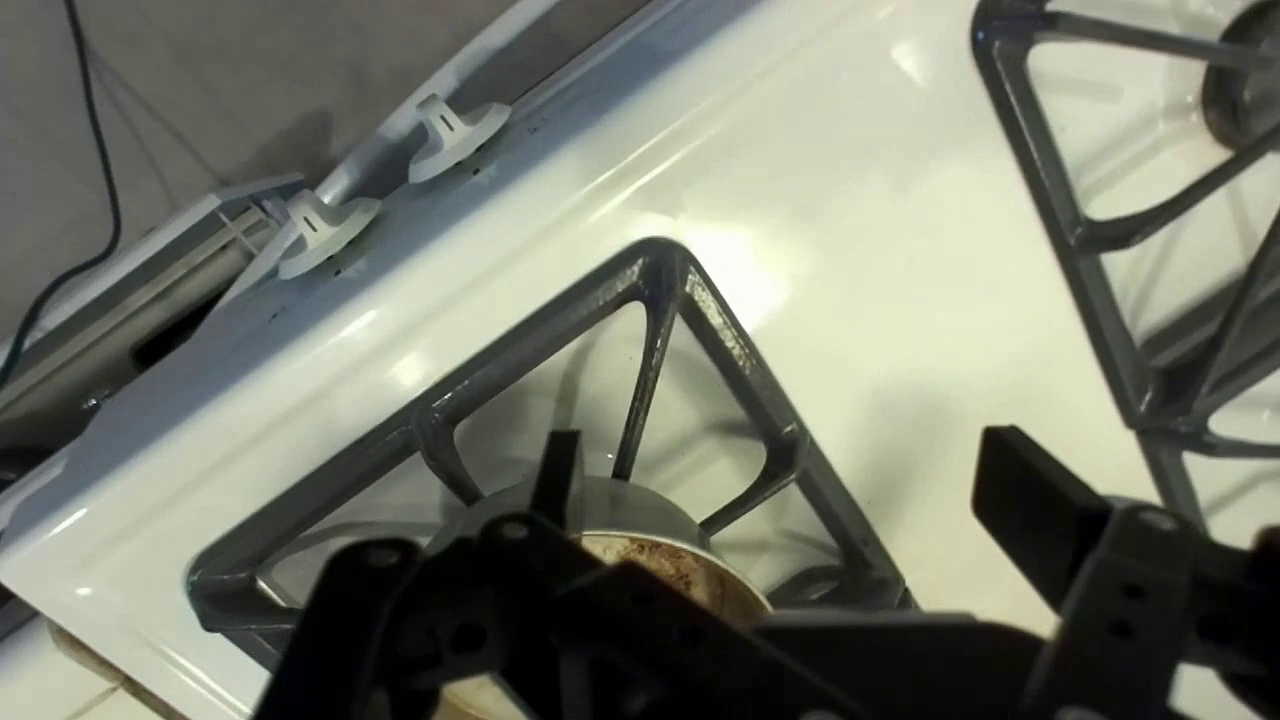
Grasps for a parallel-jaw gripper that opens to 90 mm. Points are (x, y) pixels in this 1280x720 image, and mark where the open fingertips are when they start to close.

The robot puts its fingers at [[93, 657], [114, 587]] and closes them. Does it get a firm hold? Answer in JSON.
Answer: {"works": false, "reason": "misses"}

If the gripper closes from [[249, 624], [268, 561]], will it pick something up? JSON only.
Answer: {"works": true}

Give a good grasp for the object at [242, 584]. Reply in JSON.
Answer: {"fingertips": [[194, 528], [287, 641]]}

